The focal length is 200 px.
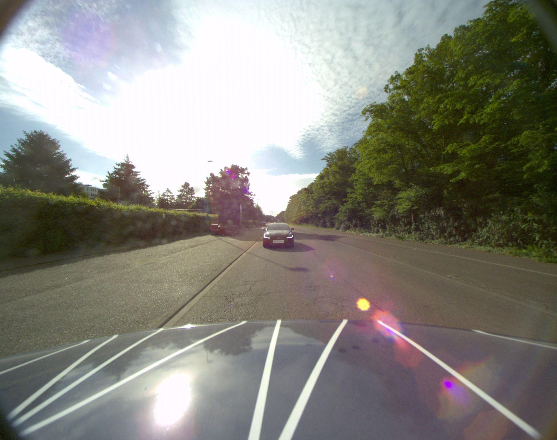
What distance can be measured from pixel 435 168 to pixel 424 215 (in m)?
3.04

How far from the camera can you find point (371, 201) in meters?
24.9

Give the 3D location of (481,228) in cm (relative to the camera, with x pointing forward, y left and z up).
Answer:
(1081, -1117, -34)

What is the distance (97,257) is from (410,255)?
1360 centimetres

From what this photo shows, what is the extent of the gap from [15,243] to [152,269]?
469 cm

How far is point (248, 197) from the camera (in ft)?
149

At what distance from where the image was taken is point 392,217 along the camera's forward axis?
17.7m

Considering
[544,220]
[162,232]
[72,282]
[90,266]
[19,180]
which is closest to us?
[72,282]

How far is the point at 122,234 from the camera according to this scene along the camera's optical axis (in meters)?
10.9

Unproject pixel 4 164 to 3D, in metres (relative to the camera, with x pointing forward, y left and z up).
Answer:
(22.79, 32.02, 6.73)

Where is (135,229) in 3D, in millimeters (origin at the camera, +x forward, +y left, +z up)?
(11917, 8808, -426)

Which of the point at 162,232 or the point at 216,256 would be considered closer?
the point at 216,256

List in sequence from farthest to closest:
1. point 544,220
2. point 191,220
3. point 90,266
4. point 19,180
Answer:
point 19,180 > point 191,220 > point 544,220 > point 90,266

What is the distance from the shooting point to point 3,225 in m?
6.17

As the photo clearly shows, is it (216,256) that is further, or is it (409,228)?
(409,228)

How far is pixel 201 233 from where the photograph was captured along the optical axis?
853 inches

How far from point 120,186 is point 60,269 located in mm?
31000

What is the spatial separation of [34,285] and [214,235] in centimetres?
1525

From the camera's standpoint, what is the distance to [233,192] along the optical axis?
141ft

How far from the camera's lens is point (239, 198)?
141ft

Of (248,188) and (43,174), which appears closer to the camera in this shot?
(43,174)

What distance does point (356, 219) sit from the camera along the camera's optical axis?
26842 mm

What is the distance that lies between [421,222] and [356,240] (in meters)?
4.76
